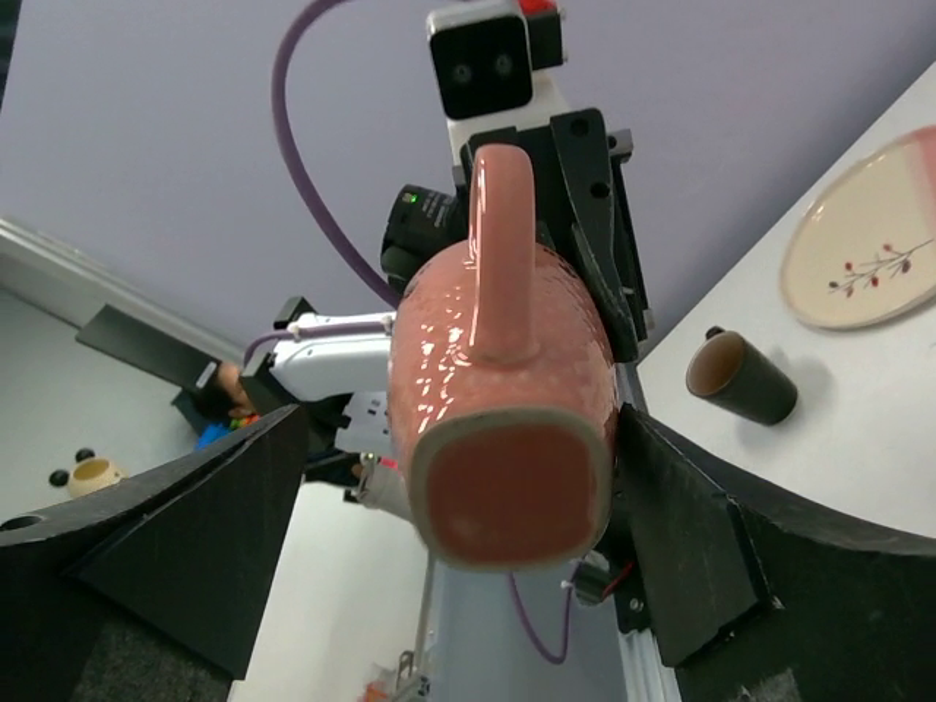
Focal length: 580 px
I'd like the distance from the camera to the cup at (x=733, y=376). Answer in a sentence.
The cup at (x=733, y=376) is at a depth of 495 mm.
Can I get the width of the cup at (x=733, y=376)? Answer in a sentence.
The cup at (x=733, y=376) measures 57 mm across.
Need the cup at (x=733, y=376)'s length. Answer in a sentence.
The longest measurement of the cup at (x=733, y=376) is around 95 mm.
